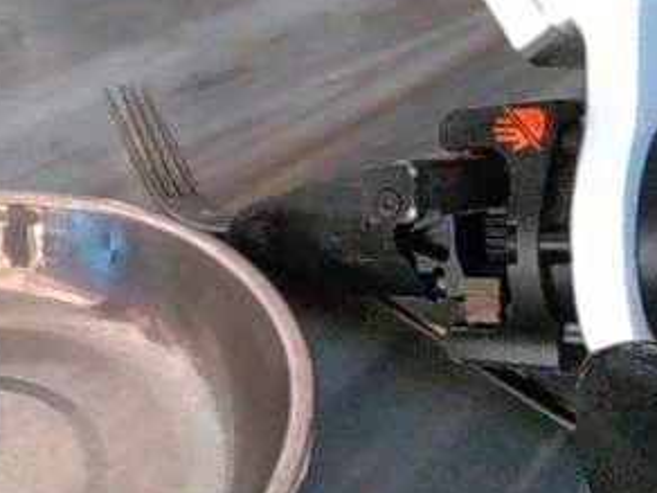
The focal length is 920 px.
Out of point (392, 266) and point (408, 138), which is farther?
point (408, 138)

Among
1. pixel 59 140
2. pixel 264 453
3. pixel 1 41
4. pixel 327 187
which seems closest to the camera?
pixel 264 453

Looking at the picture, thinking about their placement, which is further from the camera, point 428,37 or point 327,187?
point 428,37

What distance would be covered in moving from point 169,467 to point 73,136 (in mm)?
183

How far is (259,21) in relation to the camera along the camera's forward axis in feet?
1.504

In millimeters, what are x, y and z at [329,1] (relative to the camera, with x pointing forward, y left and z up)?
(485, 0, 127)

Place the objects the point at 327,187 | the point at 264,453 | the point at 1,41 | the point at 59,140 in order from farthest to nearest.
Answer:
1. the point at 1,41
2. the point at 59,140
3. the point at 327,187
4. the point at 264,453

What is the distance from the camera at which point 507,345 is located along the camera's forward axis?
0.201 metres

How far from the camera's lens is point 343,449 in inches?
8.28

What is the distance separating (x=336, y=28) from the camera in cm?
45.1

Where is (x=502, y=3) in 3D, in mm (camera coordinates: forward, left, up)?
(202, -36, 51)

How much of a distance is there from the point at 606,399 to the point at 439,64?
0.331m

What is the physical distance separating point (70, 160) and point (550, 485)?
204 millimetres

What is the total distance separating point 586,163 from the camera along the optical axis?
0.596 feet

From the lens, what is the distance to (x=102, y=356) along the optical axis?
21.7 centimetres

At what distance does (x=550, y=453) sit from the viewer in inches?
8.38

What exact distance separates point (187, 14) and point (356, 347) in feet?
0.904

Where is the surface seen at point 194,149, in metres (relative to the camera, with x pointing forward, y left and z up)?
(0.336, 0.050, 0.036)

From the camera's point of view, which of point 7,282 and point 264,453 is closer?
point 264,453

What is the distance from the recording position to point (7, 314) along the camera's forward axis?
22.4 centimetres

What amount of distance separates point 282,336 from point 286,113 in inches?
7.21

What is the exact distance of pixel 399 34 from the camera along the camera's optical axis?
0.444 meters
